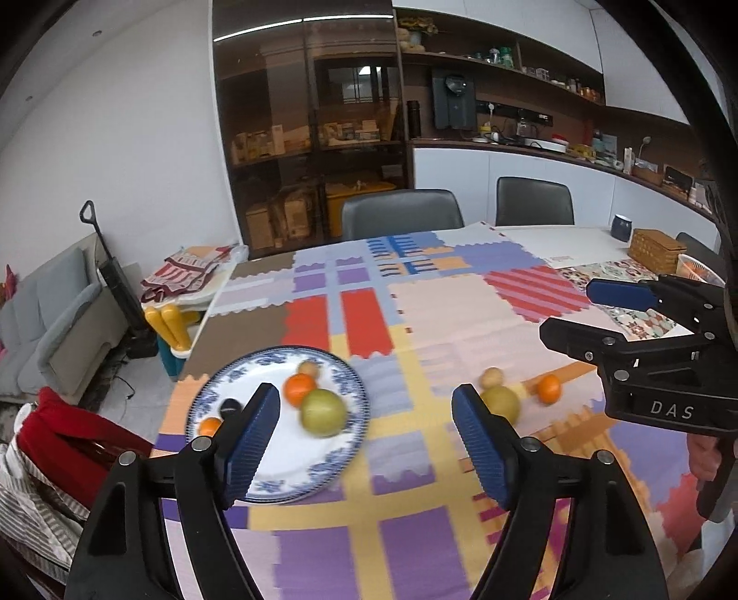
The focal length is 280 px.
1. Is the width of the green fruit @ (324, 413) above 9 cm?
Nope
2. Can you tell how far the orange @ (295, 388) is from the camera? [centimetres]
About 29.0 cm from the camera.
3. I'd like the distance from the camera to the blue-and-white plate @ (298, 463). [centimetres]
It's about 24.6 cm away.
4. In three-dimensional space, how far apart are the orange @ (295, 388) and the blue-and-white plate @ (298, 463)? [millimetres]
Straight line: 81 mm.
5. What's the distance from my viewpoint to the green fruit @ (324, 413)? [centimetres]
25.3 cm from the camera.
